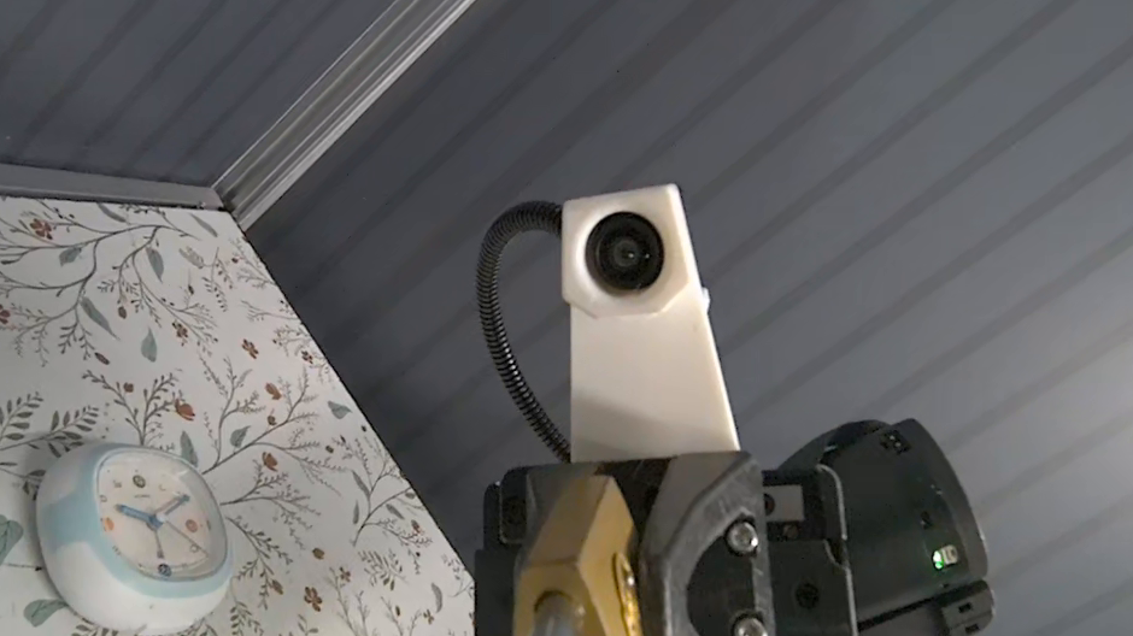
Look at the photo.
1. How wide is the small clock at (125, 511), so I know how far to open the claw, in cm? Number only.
9.8
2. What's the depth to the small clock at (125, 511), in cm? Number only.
43.3
